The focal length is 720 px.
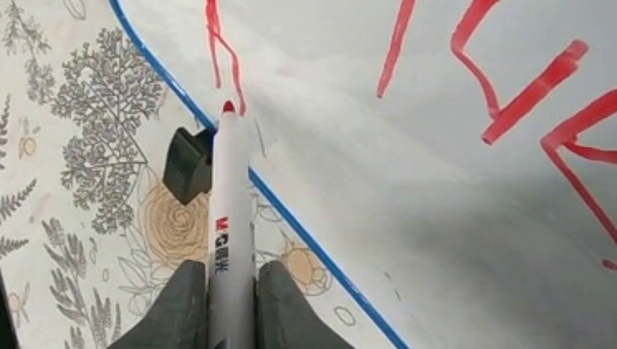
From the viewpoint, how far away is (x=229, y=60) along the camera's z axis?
19.4 cm

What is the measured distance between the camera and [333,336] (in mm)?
102

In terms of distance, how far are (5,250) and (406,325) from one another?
0.206 m

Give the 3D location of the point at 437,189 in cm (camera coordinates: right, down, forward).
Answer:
(2.5, 0.3, 14.5)

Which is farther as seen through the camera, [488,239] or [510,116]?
[488,239]

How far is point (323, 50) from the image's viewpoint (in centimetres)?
14.9

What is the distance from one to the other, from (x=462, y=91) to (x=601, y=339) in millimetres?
51

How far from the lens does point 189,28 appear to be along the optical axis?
8.08 inches

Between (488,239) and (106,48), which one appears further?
(106,48)

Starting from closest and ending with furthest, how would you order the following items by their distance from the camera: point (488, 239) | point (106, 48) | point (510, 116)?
point (510, 116) → point (488, 239) → point (106, 48)

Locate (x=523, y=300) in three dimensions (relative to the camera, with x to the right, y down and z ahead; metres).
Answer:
(0.041, 0.025, 0.143)

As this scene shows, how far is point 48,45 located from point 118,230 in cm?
9.1

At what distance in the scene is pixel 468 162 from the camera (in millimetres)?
129

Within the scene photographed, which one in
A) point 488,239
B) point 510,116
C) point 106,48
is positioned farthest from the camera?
point 106,48

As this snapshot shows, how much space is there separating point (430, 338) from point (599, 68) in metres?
0.118

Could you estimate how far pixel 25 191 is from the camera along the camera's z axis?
317 mm

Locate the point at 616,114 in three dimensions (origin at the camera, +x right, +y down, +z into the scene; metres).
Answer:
(0.039, -0.008, 0.095)

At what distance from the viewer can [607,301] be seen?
0.397ft

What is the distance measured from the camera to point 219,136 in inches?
6.84

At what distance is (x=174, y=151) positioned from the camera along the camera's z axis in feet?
0.781

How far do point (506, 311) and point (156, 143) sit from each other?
0.175 metres

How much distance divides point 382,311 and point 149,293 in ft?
0.376
